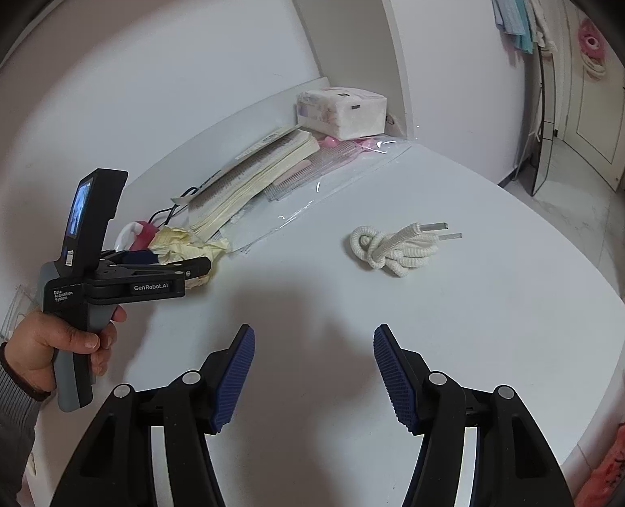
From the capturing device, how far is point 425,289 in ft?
0.62

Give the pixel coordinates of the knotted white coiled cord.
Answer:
[387, 246]

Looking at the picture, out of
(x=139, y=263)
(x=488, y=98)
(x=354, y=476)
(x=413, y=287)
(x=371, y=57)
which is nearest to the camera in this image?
(x=354, y=476)

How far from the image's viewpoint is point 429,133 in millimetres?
633

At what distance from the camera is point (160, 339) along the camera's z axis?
235mm

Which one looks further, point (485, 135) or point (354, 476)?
point (485, 135)

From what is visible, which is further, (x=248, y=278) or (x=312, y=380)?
(x=248, y=278)

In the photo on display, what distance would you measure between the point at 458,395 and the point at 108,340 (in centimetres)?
24.8

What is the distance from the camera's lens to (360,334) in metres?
0.18

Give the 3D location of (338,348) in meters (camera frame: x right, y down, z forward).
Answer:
(0.020, 0.073, 0.181)

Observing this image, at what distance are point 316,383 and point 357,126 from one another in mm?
314

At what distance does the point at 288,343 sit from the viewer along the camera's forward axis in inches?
7.68

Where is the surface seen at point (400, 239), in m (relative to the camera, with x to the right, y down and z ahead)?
(0.060, -0.010, 0.164)

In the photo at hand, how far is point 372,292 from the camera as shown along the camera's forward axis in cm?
20.3

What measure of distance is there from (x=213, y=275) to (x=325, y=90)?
0.31m

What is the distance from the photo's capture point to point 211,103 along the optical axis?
1.094ft

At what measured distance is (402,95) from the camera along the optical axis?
273 millimetres

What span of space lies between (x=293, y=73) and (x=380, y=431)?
51.2 cm
